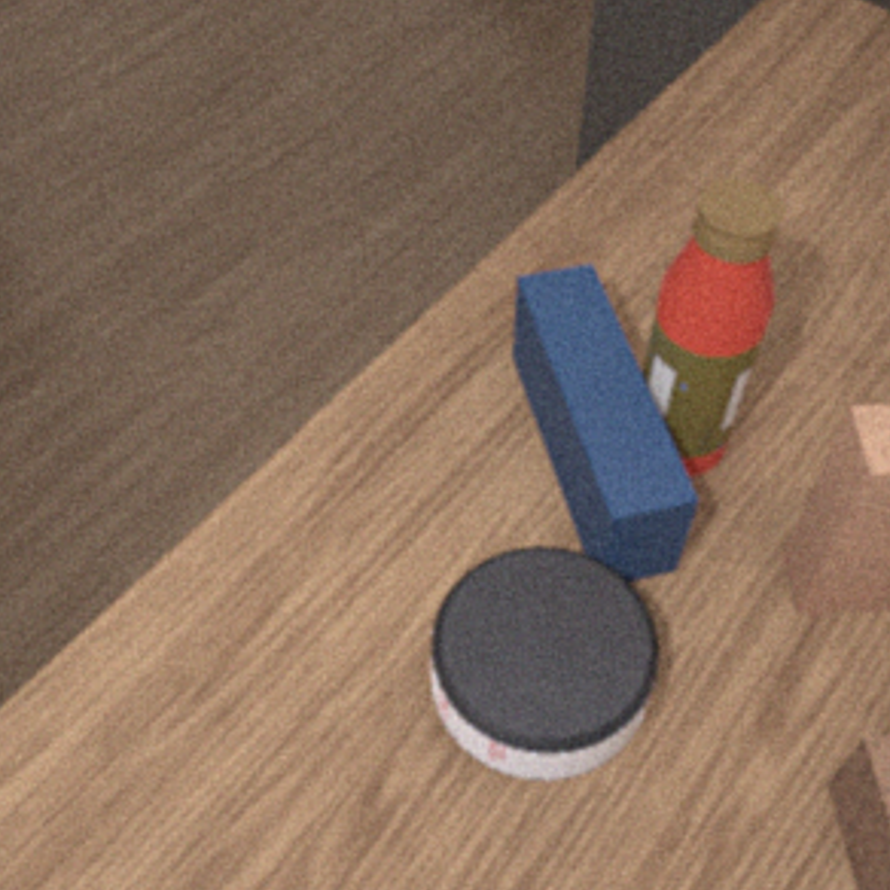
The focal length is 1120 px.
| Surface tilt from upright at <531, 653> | 90 deg |
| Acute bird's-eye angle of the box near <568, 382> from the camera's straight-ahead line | 13 deg |
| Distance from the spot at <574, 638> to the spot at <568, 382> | 107 mm |
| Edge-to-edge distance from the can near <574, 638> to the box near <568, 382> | 5 mm |
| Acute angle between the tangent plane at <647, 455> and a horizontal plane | 0 deg |
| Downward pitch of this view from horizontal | 53 deg |
